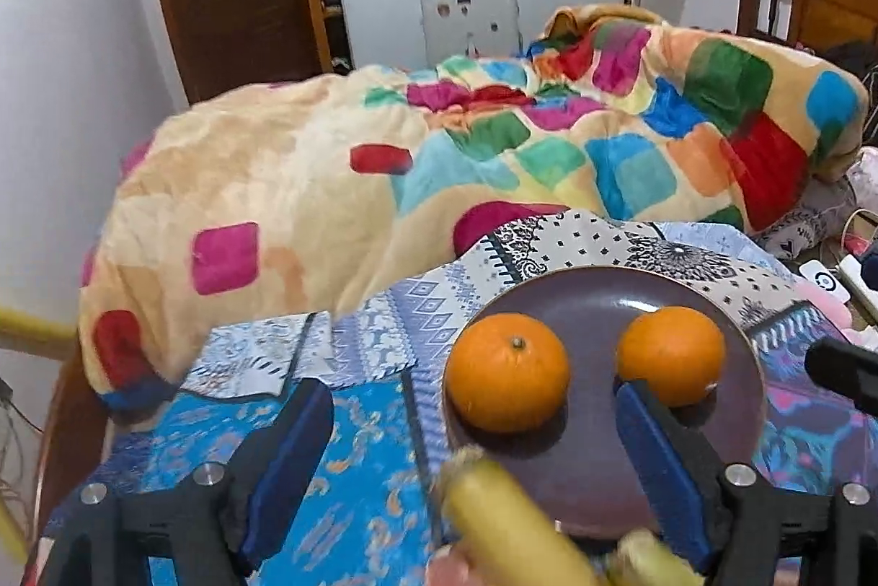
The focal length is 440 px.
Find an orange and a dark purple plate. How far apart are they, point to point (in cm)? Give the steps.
Orange: at (508, 367), depth ≈ 21.7 cm
Dark purple plate: at (572, 465), depth ≈ 22.2 cm
Difference across the image ≈ 6.9 cm
Depth difference = 22.2 − 21.7 = 0.5 cm
Straight-line distance = √(difference across the image² + depth difference²) = √(6.9² + 0.5²) = 6.9 cm
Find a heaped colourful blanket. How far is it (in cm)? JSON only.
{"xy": [272, 200], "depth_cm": 49.7}
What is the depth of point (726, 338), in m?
0.256
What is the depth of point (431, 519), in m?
0.209
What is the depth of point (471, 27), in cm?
146.9
